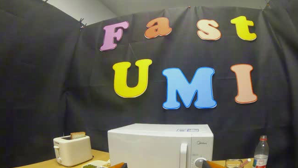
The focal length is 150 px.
How far are the small dish located at (93,166) and the vertical handle located at (183,162) from each other (centimeters)? Digits only.
47.8
How far are the white microwave located at (161,153) and the point at (177,18) from each other (centimeters)? Digits only.
115.4
How far are the white toaster located at (72,149) and the point at (108,123) from each other (centimeters)? Digits only.
42.5
How far are the plastic bottle located at (260,159) and the point at (97,129) from each other (centimeters)? Digits only.
105.7
How far are the point at (122,135) and the point at (219,51) from each other (centimeters)? Digits only.
87.5
How far are the point at (102,45) and the point at (113,3) from each other (centimeters)? Digits only.
200.8
